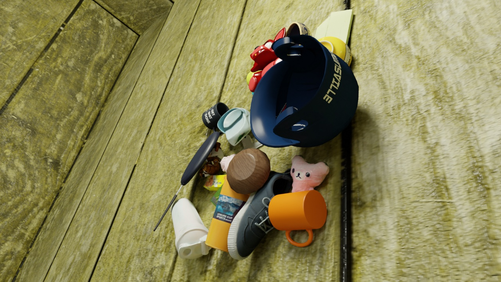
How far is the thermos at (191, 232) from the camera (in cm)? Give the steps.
Opposite edges: (185, 198), (194, 258)
True span across the line of sight ≈ 17.2 cm
Apparent span = √((194 - 185)² + (258 - 198)²) = 61 px
Focal length ≈ 360 px
Distance = focal length × true span / apparent span = 360 × 17.2 / 61 = 101.5 cm
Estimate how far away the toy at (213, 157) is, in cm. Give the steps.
Opposite edges: (220, 143), (202, 176)
True span across the line of sight ≈ 12.1 cm
Apparent span = √((220 - 202)² + (176 - 143)²) = 38 px
Distance = focal length × true span / apparent span = 360 × 12.1 / 38 = 114.6 cm
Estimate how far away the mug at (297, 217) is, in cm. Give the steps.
Opposite edges: (268, 214), (327, 214)
True span across the line of sight ≈ 12.2 cm
Apparent span = 327 - 268 = 59 px
Distance = focal length × true span / apparent span = 360 × 12.2 / 59 = 74.4 cm
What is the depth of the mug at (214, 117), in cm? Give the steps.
Opposite edges: (222, 102), (206, 126)
True span across the line of sight ≈ 10.2 cm
Apparent span = √((222 - 206)² + (126 - 102)²) = 29 px
Distance = focal length × true span / apparent span = 360 × 10.2 / 29 = 126.6 cm
